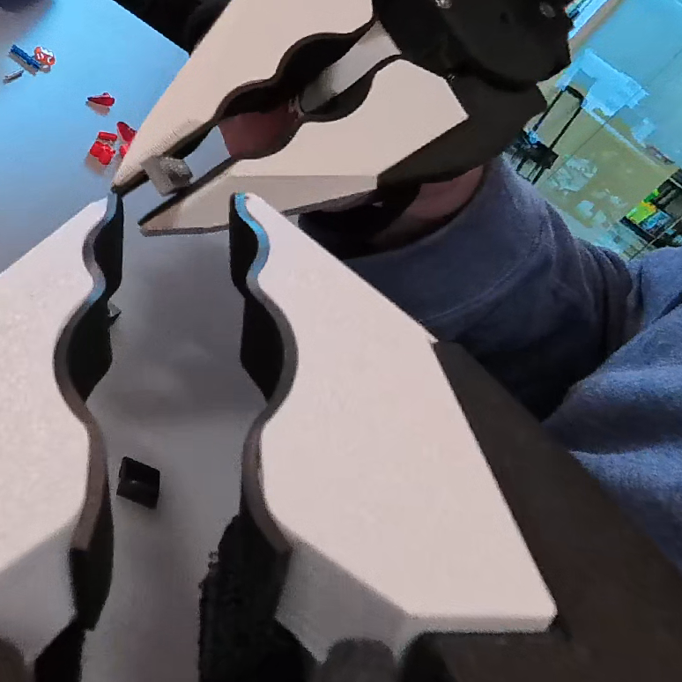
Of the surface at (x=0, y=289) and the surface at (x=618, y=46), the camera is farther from the surface at (x=618, y=46).
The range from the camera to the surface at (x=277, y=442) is 8.1 centimetres.
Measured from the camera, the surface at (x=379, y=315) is 10.3 centimetres away.
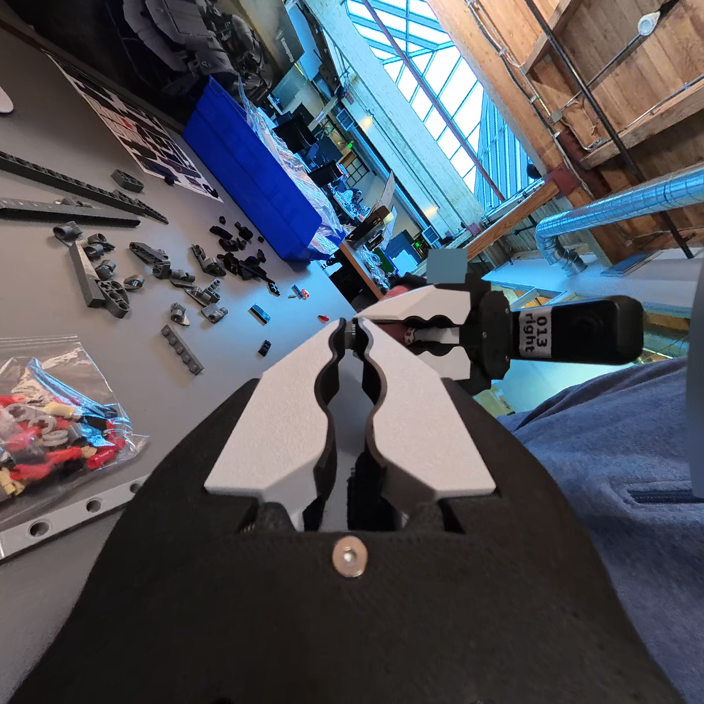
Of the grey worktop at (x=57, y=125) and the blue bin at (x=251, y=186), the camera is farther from the blue bin.
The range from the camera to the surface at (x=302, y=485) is 6.8 centimetres.
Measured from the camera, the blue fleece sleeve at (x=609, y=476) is 21.3 centimetres away.
